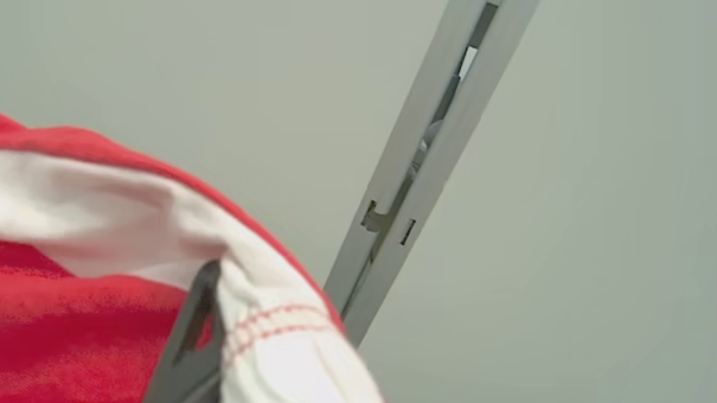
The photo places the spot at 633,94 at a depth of 63.9 cm.
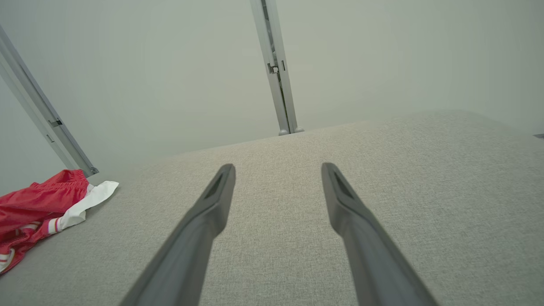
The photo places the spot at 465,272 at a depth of 19.5 cm.
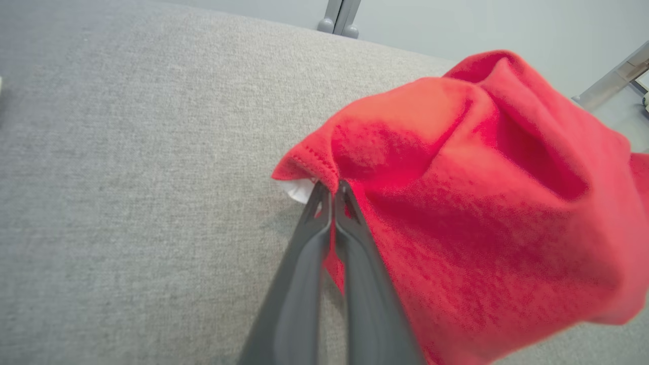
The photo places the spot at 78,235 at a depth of 10.0 cm.
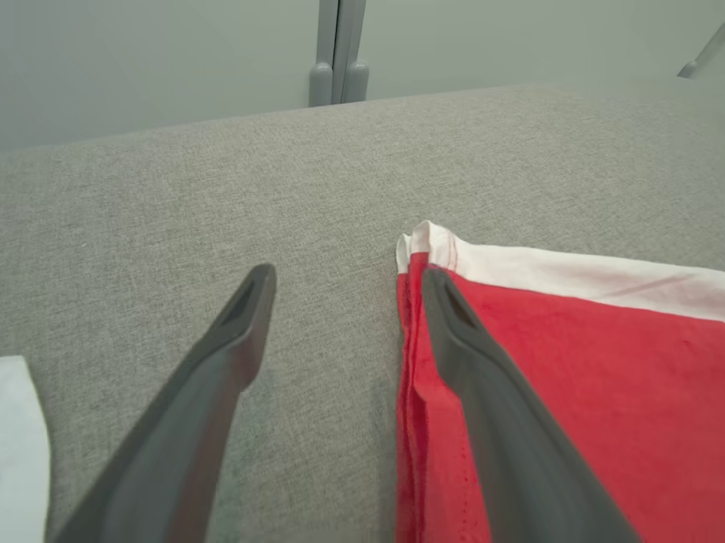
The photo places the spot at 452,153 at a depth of 25.9 cm.
